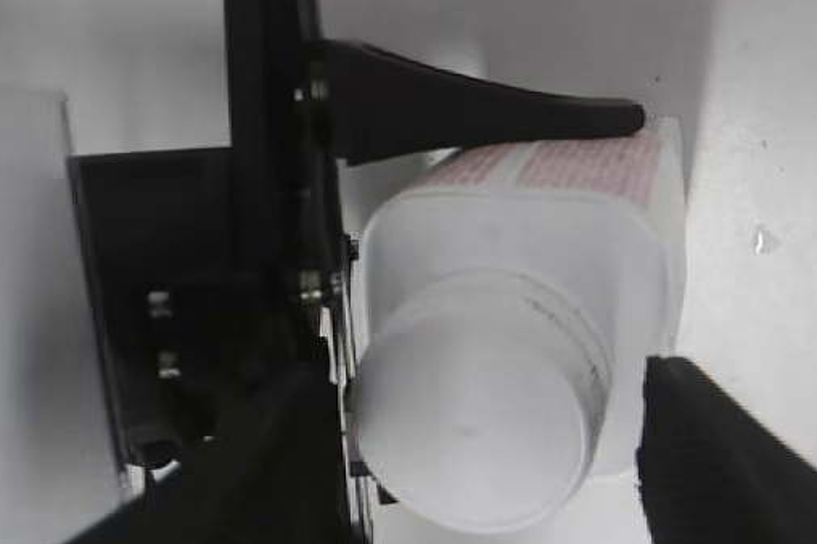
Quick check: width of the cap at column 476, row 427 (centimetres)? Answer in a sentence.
In reality, the cap at column 476, row 427 is 3.4 centimetres wide.
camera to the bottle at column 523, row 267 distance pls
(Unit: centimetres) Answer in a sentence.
The bottle at column 523, row 267 has a depth from the camera of 11.8 centimetres.
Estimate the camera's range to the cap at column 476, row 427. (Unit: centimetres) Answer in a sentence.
The cap at column 476, row 427 sits 10.9 centimetres from the camera.
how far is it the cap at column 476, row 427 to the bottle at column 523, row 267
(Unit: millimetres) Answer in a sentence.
The vector from the cap at column 476, row 427 to the bottle at column 523, row 267 has a length of 24 millimetres.
